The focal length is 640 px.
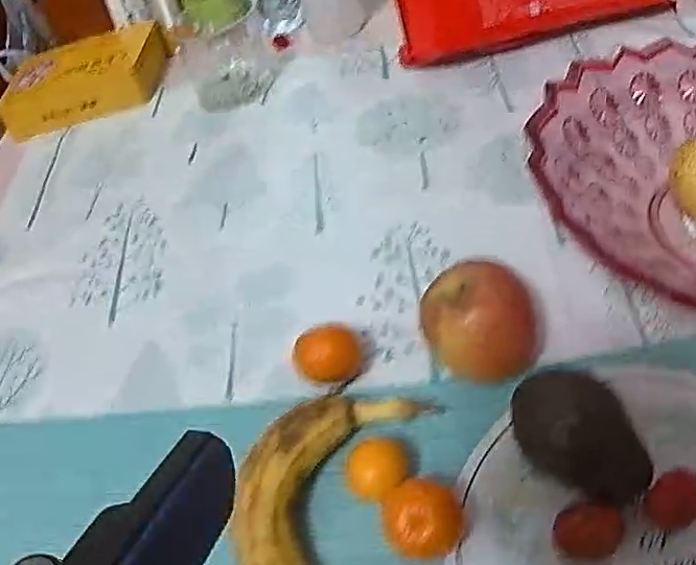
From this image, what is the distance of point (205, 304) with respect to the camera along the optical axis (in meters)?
0.44

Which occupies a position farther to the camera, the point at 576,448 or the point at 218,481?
the point at 576,448

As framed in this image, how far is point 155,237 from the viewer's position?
19.51 inches

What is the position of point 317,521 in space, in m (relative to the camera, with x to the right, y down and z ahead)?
(-0.020, 0.128, 0.331)

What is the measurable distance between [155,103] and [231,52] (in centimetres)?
11.9

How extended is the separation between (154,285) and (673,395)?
1.182ft

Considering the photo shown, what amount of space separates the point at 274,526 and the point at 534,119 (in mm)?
290

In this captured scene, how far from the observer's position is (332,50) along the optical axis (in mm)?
624

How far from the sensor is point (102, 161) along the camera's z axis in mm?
580

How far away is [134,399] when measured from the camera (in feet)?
1.32

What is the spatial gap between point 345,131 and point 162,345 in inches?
9.28

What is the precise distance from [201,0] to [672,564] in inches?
25.11

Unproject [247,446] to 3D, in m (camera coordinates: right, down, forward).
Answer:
(-0.062, 0.096, 0.369)

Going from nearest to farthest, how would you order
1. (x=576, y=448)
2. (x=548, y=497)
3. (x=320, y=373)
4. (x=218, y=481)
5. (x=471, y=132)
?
(x=218, y=481), (x=576, y=448), (x=548, y=497), (x=320, y=373), (x=471, y=132)

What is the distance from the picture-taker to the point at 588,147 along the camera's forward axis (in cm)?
42.0

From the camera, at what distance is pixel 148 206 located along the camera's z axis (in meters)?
0.52

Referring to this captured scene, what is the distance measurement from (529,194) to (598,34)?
24.7 cm

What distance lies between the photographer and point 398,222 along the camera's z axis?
45.6 cm

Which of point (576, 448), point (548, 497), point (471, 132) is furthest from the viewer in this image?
point (471, 132)

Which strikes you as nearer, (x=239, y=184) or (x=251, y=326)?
(x=251, y=326)

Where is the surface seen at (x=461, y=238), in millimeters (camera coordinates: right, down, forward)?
(77, -30, 435)

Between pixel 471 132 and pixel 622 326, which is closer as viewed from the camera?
pixel 622 326

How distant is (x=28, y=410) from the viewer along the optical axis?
41.5 cm
